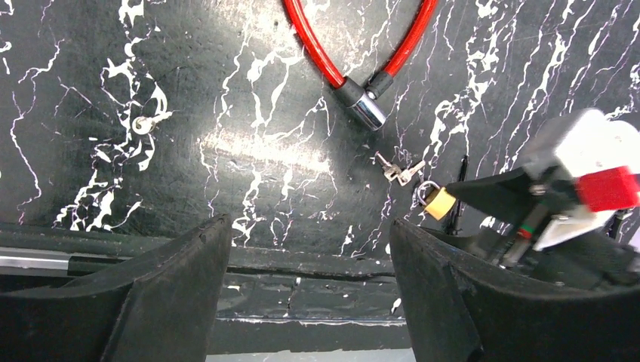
If the brass padlock were pushed directly away from the centre of the photo, which way would it move in the image, left or right? -> Right
Suppose the brass padlock gets flicked horizontally so it crosses the whole picture before leaving. Does it go left or right? -> Left
